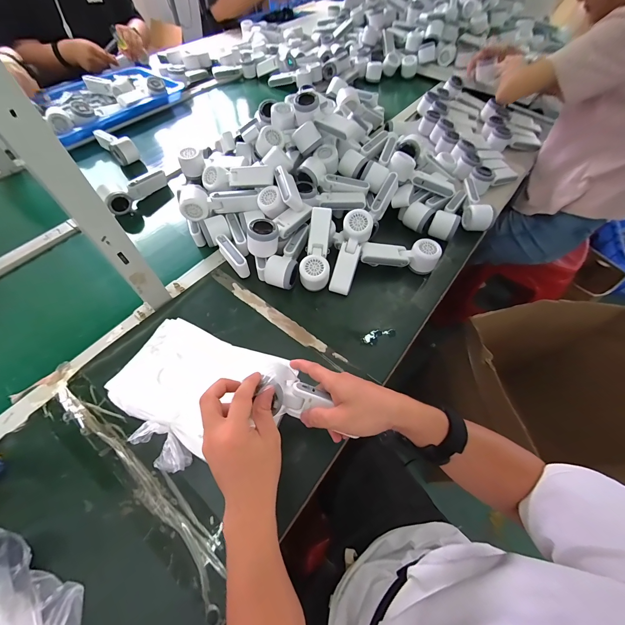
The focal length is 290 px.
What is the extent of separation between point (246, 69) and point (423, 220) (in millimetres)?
1002

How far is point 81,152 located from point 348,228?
915 millimetres

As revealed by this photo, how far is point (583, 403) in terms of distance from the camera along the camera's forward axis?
3.460ft

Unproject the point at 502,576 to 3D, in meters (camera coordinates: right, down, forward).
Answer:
(0.188, 0.261, 0.283)

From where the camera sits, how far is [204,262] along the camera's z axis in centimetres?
61.0

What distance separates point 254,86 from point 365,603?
61.44 inches

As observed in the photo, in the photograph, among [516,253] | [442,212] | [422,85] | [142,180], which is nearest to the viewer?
[442,212]

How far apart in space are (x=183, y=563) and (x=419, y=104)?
1257 mm

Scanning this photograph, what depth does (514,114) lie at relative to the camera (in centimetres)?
96.0

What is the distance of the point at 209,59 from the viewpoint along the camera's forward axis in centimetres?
113.8

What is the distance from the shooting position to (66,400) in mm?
453

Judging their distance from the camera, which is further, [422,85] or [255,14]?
[255,14]

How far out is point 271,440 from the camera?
0.300 m

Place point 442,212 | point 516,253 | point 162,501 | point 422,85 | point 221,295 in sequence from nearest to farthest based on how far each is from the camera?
point 162,501 → point 221,295 → point 442,212 → point 516,253 → point 422,85

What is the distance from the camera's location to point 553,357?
1.013 meters

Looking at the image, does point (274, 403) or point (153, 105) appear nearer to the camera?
point (274, 403)

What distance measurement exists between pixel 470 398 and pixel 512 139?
75.0 centimetres

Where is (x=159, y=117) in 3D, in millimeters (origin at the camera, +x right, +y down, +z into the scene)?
(-523, -666, 978)

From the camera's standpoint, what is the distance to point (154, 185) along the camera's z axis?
0.726 m

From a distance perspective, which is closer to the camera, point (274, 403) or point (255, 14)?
point (274, 403)

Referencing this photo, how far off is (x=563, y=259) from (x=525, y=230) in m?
0.225

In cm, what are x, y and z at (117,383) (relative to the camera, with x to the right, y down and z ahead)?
(-27.8, 10.1, 40.8)

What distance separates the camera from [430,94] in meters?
0.927
